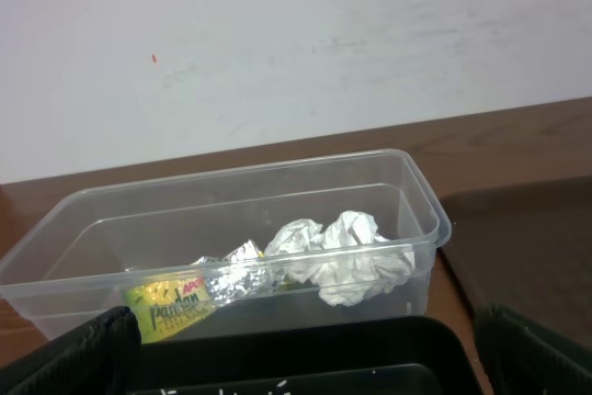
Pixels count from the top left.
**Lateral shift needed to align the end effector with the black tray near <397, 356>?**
Just about 6.6 cm to the right.

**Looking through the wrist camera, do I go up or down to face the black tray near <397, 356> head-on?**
Shift down, then it points at the black tray near <397, 356>.

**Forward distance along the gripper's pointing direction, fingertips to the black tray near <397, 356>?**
I'd say 10.4 cm.

